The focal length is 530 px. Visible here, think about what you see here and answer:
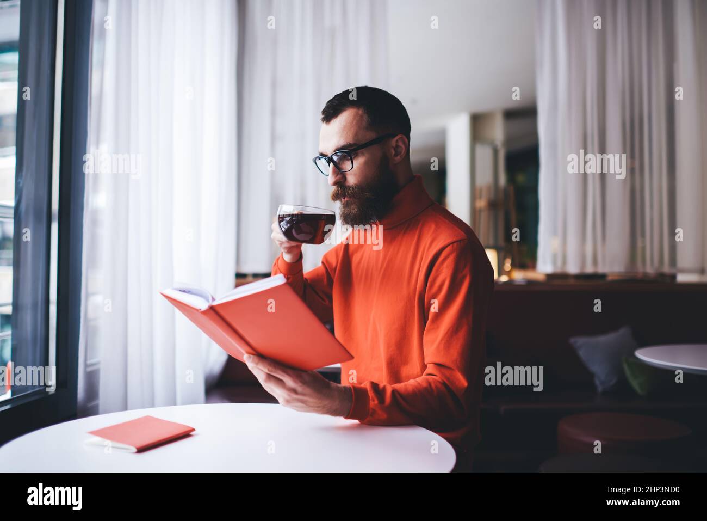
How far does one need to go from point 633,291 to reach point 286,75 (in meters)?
2.48

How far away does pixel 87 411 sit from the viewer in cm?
213

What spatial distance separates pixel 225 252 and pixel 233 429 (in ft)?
6.60

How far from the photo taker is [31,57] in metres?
1.94

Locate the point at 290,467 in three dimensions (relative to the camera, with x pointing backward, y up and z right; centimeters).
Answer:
(-84, -33, -10)

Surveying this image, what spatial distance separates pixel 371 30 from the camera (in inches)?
125

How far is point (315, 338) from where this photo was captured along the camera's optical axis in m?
0.90

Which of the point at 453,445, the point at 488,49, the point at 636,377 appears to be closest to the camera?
the point at 453,445

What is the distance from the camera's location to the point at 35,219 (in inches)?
77.4

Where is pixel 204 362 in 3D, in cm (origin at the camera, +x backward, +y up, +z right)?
(-286, -55, -80)

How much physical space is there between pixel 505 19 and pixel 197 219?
3072 millimetres

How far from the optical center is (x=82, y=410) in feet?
6.91

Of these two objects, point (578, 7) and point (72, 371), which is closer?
point (72, 371)

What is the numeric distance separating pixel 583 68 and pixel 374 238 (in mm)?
2980

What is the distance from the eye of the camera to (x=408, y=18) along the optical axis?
414 cm

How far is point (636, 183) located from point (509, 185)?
4133mm

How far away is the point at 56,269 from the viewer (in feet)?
6.71

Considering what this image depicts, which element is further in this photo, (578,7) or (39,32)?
(578,7)

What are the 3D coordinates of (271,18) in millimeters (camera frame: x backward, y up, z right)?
(-3260, 1485, -503)

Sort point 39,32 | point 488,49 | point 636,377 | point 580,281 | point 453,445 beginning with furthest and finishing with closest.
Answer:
point 488,49
point 580,281
point 636,377
point 39,32
point 453,445

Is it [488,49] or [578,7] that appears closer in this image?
[578,7]

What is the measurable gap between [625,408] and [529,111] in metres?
5.21

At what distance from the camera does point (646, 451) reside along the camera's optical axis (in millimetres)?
1984
